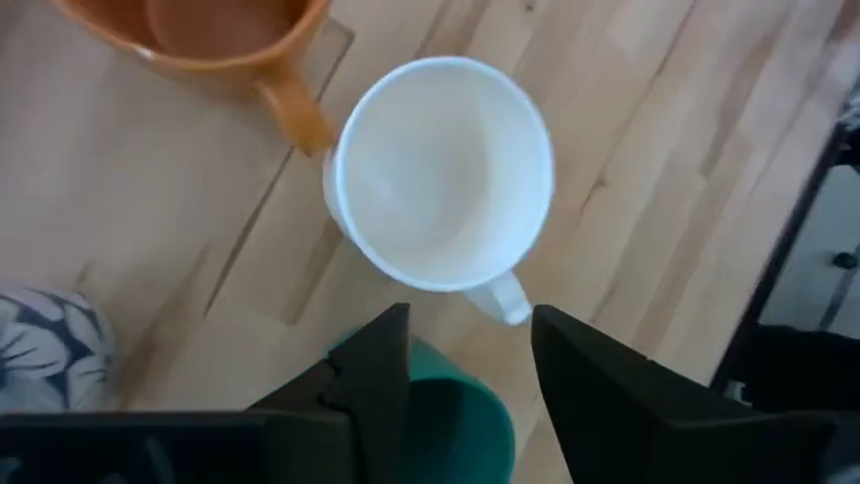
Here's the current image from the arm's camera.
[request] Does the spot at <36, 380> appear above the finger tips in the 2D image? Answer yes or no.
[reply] no
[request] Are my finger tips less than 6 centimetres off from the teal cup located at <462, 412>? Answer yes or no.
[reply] no
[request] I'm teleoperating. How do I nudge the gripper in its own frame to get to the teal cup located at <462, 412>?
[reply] 0.4 centimetres to the right, 8.9 centimetres down, 7.1 centimetres forward
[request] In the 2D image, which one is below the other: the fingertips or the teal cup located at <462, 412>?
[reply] the teal cup located at <462, 412>
